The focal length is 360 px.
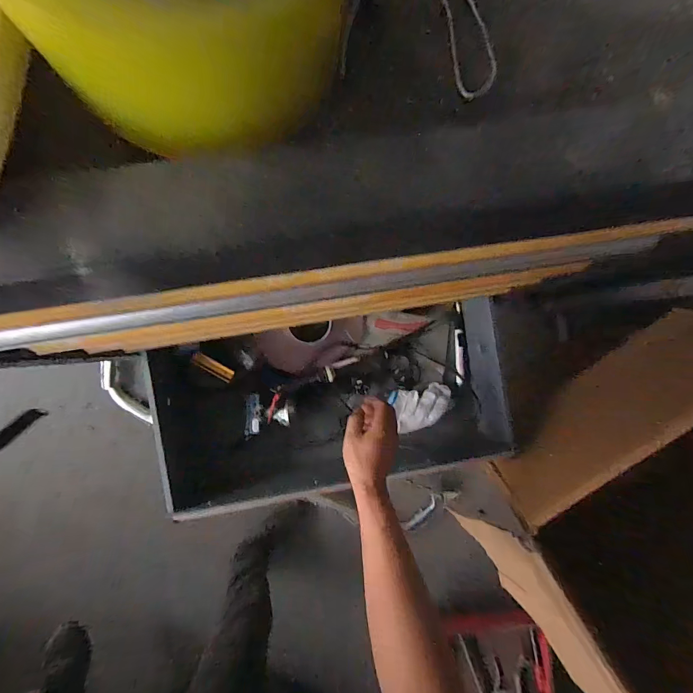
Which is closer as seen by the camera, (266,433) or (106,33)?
(106,33)

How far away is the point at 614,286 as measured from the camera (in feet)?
1.500

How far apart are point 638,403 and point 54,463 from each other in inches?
61.21

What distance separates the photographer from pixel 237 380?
25.39 inches

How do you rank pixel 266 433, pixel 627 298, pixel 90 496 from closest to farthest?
pixel 627 298, pixel 266 433, pixel 90 496

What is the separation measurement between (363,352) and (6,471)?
122.4 cm

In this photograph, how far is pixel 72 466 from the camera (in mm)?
1230

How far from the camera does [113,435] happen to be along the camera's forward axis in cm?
132.1

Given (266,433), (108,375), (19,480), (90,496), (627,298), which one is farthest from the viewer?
(90,496)

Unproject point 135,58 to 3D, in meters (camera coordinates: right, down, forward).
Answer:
(-0.056, -0.077, 0.096)

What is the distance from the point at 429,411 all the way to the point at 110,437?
1.215m

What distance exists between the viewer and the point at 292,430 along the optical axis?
660 millimetres

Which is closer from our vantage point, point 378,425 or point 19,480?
point 378,425

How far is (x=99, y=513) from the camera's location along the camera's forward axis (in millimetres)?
1261

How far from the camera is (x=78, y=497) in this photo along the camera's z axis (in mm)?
1234

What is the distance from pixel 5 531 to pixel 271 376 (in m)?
1.127

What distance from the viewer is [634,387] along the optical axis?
477 mm

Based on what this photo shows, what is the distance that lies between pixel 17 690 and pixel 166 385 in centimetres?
125.1

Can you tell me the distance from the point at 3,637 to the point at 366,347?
4.693 ft

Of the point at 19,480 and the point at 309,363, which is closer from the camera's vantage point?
the point at 309,363

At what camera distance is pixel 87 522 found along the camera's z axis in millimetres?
1238

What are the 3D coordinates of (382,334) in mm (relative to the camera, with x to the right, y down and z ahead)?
(66, -22, 666)

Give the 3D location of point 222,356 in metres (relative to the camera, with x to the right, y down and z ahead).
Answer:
(-0.219, 0.017, 0.637)
